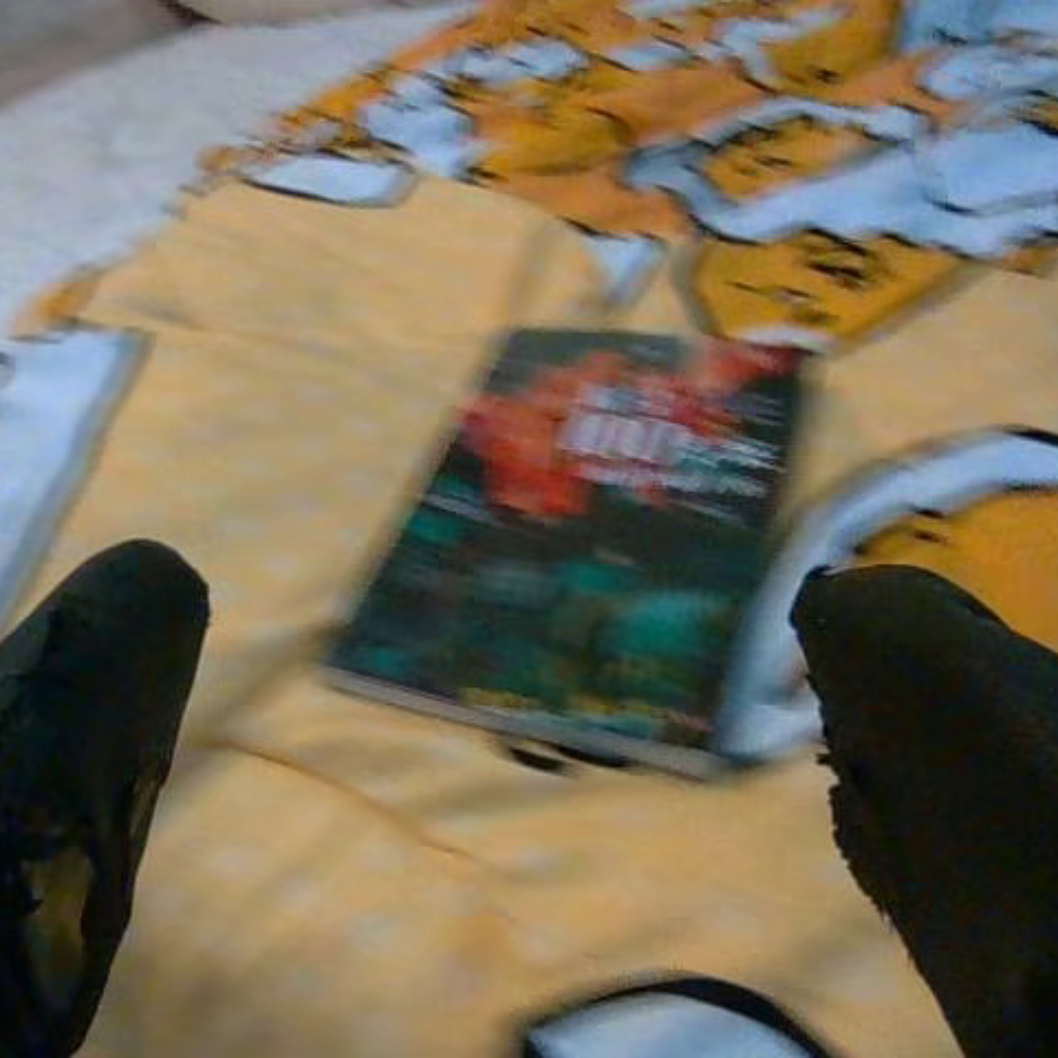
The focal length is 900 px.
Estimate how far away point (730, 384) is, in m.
0.367
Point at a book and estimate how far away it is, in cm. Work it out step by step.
Location: (594, 543)
Opposite edges: (421, 492), (765, 570)
Size in the image = sqrt((765 - 421)**2 + (570 - 492)**2) = 353 px
Physical size ~ 13.4 cm
Distance from the camera = focal length * physical size / size in the image = 900 * 13.4 / 353 = 34.2 cm
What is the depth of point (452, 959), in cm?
24.6
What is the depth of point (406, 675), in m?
0.307
